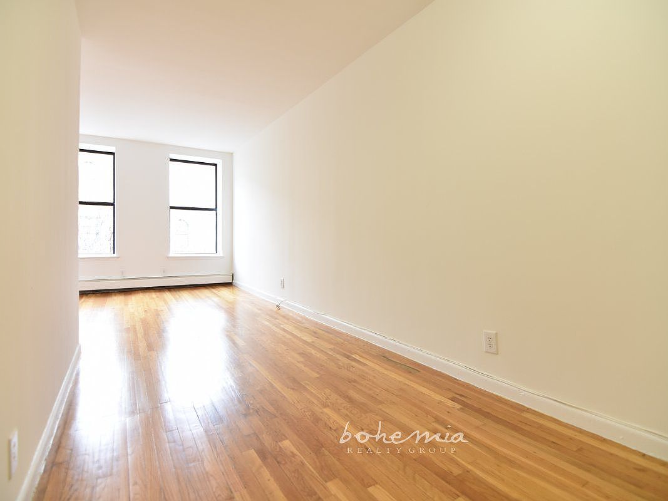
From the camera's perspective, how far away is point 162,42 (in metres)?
2.94

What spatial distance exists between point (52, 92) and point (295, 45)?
1975 millimetres

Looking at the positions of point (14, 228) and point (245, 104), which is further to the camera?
point (245, 104)

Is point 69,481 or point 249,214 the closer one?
point 69,481

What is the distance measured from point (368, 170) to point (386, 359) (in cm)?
163

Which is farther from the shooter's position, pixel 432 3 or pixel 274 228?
pixel 274 228

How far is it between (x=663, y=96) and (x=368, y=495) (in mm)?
1973

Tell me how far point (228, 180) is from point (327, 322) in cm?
440

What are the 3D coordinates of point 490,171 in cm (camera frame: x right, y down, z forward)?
(95, -48, 208)

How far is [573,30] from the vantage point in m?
1.69

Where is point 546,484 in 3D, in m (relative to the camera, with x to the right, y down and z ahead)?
(0.79, 0.87, 1.27)

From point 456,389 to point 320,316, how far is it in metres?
1.89

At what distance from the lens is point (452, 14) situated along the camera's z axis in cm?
229

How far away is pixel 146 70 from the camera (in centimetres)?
343

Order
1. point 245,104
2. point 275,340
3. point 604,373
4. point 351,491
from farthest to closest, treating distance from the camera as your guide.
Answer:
point 245,104 > point 275,340 > point 604,373 > point 351,491

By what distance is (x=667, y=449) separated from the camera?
1398 millimetres

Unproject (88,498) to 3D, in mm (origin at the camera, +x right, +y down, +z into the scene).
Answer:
(-849, 856, 1163)

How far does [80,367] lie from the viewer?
2403mm

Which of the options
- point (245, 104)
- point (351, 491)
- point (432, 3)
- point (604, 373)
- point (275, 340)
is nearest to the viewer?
point (351, 491)

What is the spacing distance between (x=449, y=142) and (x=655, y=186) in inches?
45.3

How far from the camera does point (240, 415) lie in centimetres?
175

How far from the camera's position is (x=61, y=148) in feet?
6.17

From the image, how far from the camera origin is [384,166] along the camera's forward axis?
2.89 m
